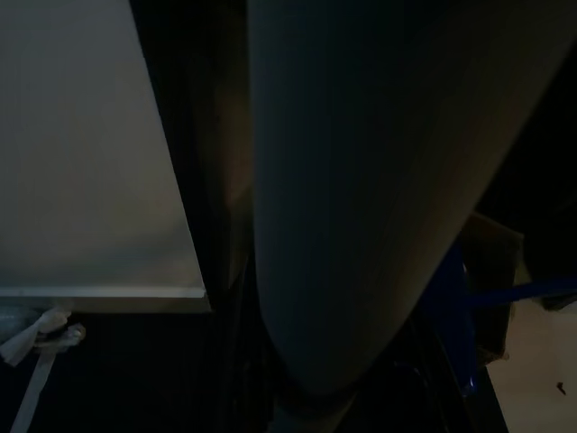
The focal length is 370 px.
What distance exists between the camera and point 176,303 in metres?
0.74

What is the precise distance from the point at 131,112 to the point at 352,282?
0.40m

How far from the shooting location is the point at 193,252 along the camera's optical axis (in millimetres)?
609

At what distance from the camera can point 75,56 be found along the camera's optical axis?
13.57 inches

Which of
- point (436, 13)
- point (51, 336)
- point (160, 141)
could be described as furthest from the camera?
point (51, 336)

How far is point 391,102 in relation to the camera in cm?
4.3

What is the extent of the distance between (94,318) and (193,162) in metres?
0.50

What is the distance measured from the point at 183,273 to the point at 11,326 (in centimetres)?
35.4

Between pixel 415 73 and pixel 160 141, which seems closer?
pixel 415 73

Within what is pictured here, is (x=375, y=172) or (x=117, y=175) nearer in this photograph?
(x=375, y=172)

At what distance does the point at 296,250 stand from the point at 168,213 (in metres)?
0.50

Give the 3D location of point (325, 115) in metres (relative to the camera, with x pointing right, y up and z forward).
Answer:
(0.004, 0.013, 0.045)

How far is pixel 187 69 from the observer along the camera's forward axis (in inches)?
14.29

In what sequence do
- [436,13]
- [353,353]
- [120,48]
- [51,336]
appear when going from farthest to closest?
[51,336] > [120,48] > [353,353] > [436,13]

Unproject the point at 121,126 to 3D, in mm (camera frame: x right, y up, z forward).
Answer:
(-191, 103, 409)

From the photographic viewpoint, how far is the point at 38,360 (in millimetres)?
696

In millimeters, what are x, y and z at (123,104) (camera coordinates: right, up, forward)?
(-179, 121, 387)

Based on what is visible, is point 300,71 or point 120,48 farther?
point 120,48

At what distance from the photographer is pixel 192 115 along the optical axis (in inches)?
15.74

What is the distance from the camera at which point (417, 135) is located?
45 millimetres

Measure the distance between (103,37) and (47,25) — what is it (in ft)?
0.15

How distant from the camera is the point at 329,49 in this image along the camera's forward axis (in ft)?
0.13
